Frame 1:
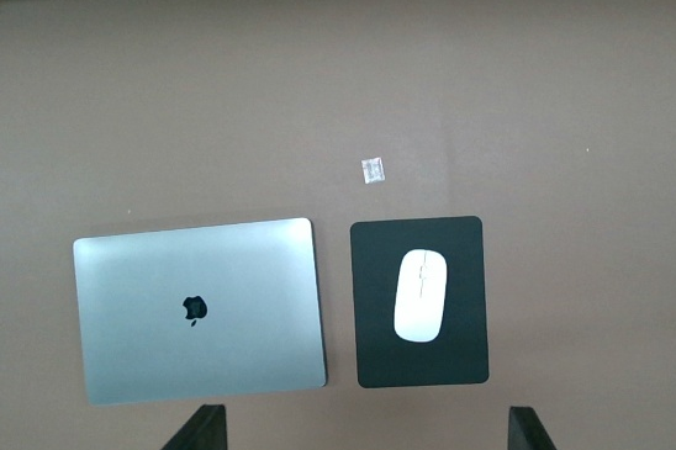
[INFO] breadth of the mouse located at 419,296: 58 mm.
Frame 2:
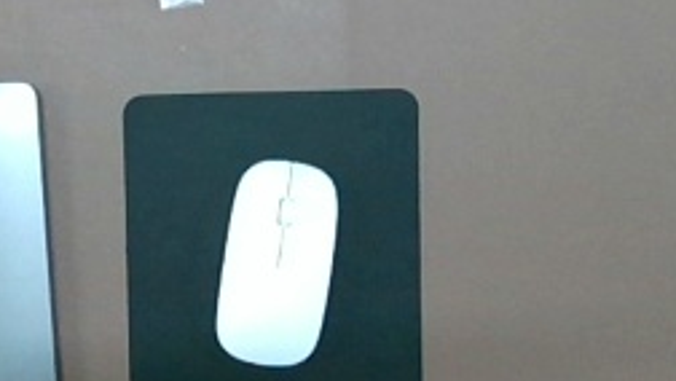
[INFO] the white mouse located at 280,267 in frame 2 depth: 563 mm.
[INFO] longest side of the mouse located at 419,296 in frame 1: 114 mm.
